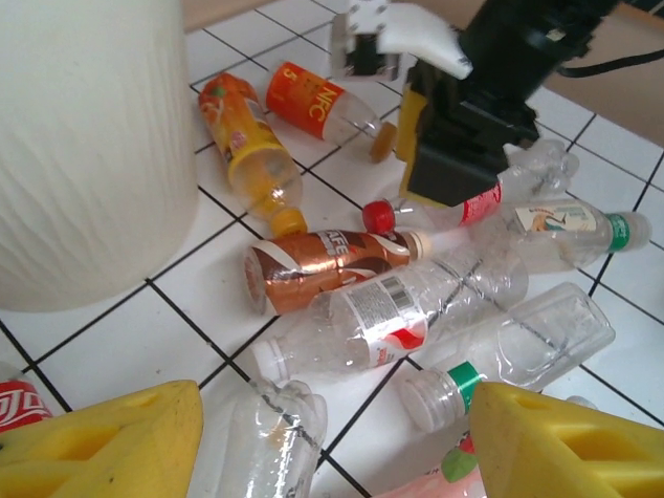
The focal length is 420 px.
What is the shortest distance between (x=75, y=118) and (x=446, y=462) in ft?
0.928

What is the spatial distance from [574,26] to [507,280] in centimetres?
18.8

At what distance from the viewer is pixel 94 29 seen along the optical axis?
18.9 cm

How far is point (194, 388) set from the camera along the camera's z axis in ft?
0.295

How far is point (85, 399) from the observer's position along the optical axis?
0.955 ft

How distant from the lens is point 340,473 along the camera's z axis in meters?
0.284

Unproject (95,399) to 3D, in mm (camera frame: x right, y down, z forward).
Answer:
(-169, 108, 292)

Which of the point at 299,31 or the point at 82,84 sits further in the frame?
the point at 299,31

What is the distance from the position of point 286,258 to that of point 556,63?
0.680 ft

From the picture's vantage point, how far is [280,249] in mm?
311

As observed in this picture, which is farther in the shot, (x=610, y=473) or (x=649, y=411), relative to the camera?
(x=649, y=411)

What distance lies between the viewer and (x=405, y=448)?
0.299 m

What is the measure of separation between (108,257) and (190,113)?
0.408ft

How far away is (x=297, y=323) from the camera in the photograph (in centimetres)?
30.4

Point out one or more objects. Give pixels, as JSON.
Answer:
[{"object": "crumpled clear bottle", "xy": [258, 436]}, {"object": "green-collared clear bottle", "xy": [521, 348]}]

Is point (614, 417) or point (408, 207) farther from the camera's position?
point (408, 207)

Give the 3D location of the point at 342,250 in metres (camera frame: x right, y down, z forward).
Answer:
(0.009, 0.001, 0.327)

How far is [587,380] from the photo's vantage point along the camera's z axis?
0.347 meters
